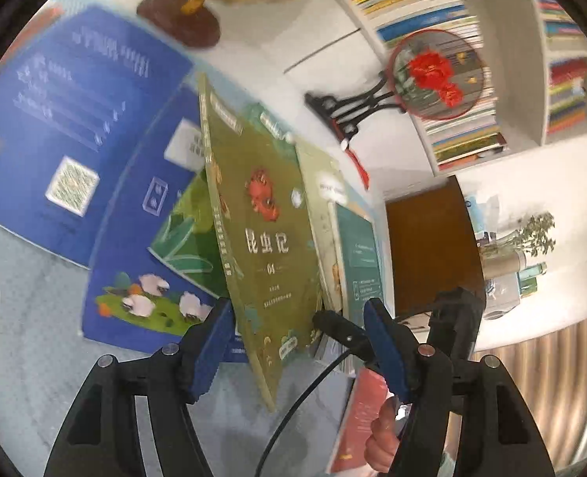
For the log: distance between the spot at 226,377 and the spot at 339,228? (Unit: cm) Answer in JSON.
Answer:
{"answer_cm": 21.9}
How far into the scene is the spot at 463,372, counting from the camera? (Unit: cm) Answer in JSON.
Answer:
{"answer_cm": 6.2}
What's the z-distance of the spot at 271,123 from the camera? (Unit: cm) Answer in JSON.
Answer:
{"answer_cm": 26.8}
Compare the depth of the spot at 303,359 and the spot at 347,269; which is closer to the camera? Answer in JSON.
Answer:
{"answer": "spot at 303,359"}
Which is at a greater distance from the camera, the spot at 226,377 or the spot at 339,228? Answer in JSON.
Answer:
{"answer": "spot at 339,228"}
Would the spot at 230,206 be more than 20 cm from the camera in this shot? Answer in JSON.
Answer:
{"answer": false}
